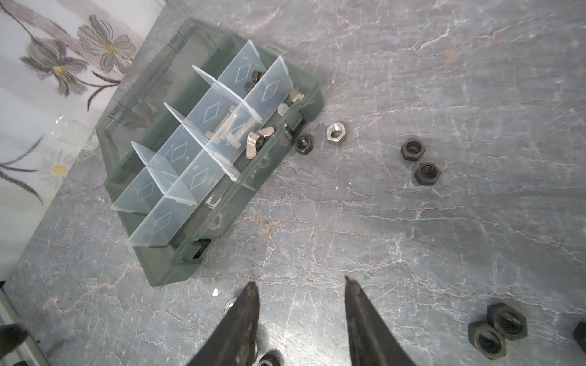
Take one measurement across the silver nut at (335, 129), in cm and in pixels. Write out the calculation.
True size ≈ 2.8 cm
Edges: (333, 122), (339, 144)
Apparent size = √((339 - 333)² + (144 - 122)²) = 23 px
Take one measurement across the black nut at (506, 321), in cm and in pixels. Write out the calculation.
True size ≈ 2.1 cm
Edges: (499, 331), (516, 310)
Apparent size = √((516 - 499)² + (331 - 310)²) = 27 px
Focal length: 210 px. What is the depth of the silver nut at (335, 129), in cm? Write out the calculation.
Depth = focal length × true size / apparent size = 210 × 2.8 / 23 = 25.6 cm
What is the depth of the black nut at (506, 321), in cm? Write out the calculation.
Depth = focal length × true size / apparent size = 210 × 2.1 / 27 = 16.3 cm
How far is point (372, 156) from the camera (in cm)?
24.6
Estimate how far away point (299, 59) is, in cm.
32.8
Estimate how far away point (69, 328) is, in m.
0.32
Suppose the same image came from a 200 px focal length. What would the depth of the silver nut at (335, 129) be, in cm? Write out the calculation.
Depth = focal length × true size / apparent size = 200 × 2.8 / 23 = 24.3 cm
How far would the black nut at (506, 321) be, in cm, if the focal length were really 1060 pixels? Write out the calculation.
Depth = focal length × true size / apparent size = 1060 × 2.1 / 27 = 82.4 cm
